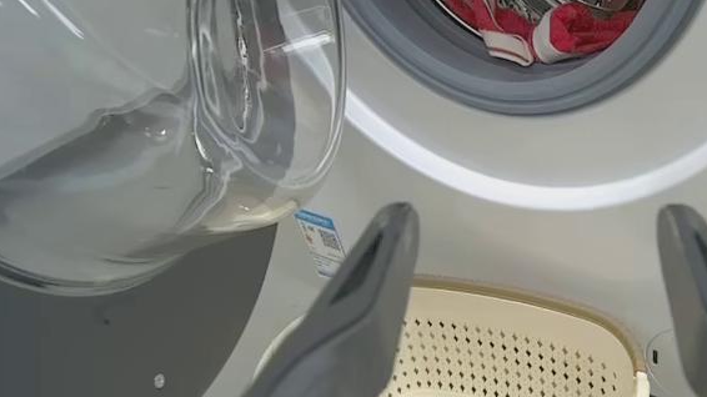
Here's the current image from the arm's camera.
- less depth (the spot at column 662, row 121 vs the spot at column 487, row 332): the spot at column 662, row 121
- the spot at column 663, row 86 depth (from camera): 36.9 cm
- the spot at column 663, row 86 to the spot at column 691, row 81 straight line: 1.8 cm
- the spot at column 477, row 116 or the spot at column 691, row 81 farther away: the spot at column 477, row 116
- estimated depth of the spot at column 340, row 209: 64.8 cm
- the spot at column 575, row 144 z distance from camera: 43.9 cm
